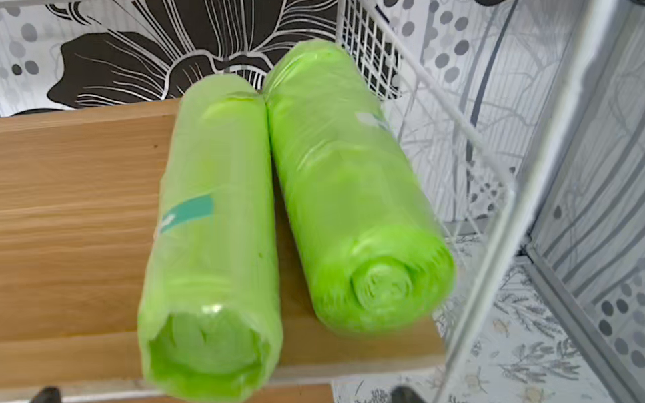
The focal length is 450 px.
Q1. Depth order question: does the spot at pixel column 8, row 131 come after the spot at pixel column 256, row 355 going away from the camera?
A1. yes

Q2. Depth order question: does the spot at pixel column 105, row 391 come after the spot at pixel column 133, row 208 going away from the camera?
A2. no

Q3. Depth order question: does the spot at pixel column 415, row 27 come after the spot at pixel column 361, row 137 going away from the camera?
A3. yes

Q4. Tell me how far into the scene the spot at pixel column 45, row 322 sits, measured from the camera.
A4. 169 mm or so.

Q5. Measure how far the spot at pixel column 8, row 131 and the spot at pixel column 45, row 322 are from each other.
A5. Around 159 mm, point to point.

